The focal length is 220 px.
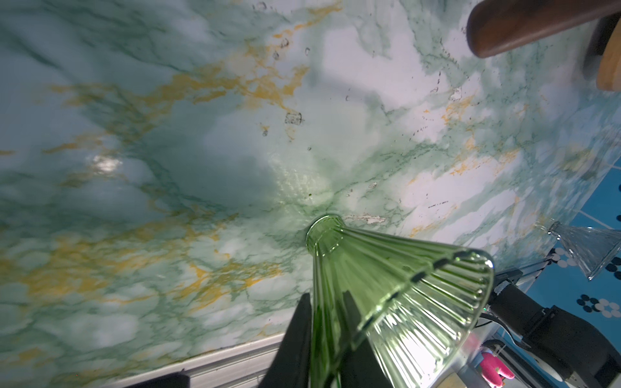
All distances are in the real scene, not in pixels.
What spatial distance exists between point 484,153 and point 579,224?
2.013 feet

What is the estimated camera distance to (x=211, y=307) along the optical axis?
13.3cm

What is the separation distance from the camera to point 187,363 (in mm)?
143

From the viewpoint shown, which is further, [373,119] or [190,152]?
[373,119]

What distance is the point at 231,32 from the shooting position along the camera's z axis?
0.273 feet

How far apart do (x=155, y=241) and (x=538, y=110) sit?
33.3cm

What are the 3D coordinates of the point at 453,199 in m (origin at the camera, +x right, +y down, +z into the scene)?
(0.128, 0.019, 0.215)

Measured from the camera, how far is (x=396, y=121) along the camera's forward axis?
0.140 meters

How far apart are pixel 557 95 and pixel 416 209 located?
0.196 meters

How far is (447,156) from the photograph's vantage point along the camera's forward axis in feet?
0.594

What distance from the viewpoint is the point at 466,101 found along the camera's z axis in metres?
0.163

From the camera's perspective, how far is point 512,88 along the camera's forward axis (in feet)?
0.601

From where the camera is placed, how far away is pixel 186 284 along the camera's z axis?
0.119m

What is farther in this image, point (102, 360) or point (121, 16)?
point (102, 360)

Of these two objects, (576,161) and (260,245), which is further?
(576,161)

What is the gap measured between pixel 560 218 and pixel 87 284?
2.342 ft

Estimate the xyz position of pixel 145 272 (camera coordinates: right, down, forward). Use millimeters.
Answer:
(-87, 43, 106)
